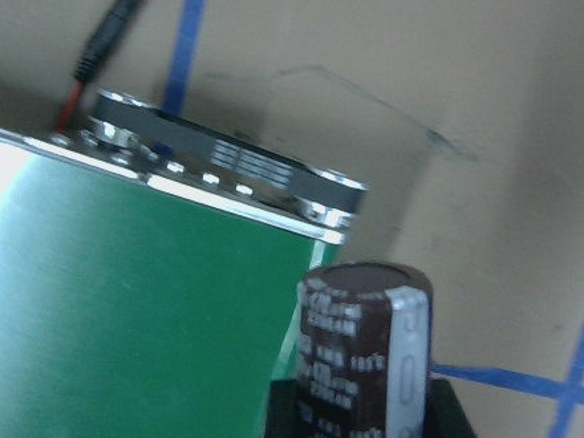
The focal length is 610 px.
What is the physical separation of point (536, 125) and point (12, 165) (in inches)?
10.12

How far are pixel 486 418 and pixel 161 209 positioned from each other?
0.232 m

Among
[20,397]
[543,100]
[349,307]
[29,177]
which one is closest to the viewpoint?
[349,307]

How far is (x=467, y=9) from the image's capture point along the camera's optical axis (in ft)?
1.025

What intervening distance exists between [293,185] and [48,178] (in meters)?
0.101

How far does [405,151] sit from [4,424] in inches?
8.97

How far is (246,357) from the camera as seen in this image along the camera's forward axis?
0.263 m

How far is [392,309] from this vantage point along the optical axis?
0.132 meters

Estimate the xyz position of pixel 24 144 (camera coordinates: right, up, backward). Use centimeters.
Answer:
(-10.5, 3.0, -24.3)

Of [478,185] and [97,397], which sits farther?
[478,185]

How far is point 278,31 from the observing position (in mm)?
312

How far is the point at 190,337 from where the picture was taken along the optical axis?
0.859 ft

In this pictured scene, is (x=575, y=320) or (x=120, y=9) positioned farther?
(x=575, y=320)

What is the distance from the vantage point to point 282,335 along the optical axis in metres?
0.261

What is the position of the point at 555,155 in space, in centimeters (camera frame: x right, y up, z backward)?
(14.4, 3.4, -32.8)

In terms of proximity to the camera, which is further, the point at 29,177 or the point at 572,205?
the point at 572,205

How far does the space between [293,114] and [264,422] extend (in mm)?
208

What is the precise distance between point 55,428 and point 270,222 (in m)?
0.128

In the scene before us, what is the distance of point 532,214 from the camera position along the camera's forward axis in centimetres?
33.5

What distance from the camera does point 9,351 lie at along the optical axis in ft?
0.866

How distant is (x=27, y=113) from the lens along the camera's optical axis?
308 mm

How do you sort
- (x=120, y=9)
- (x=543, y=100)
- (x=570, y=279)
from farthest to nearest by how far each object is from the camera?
(x=570, y=279)
(x=543, y=100)
(x=120, y=9)

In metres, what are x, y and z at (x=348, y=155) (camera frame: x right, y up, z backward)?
(0.030, 0.034, -0.327)
